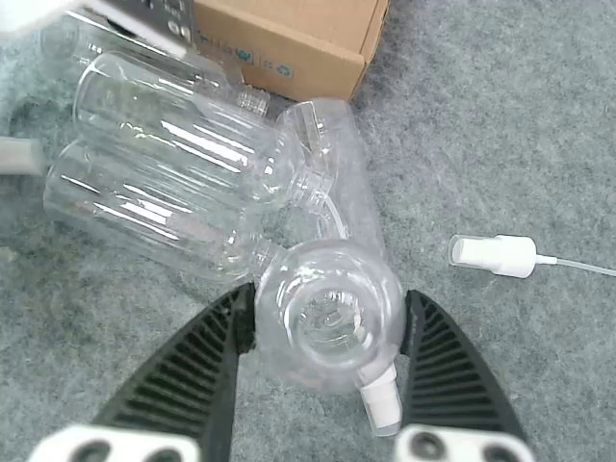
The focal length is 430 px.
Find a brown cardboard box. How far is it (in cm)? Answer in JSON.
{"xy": [302, 50], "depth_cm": 21.4}
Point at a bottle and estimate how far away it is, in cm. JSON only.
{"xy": [136, 206], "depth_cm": 23.0}
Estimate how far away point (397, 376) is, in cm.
21.4
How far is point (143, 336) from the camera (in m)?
0.21
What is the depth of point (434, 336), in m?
0.11
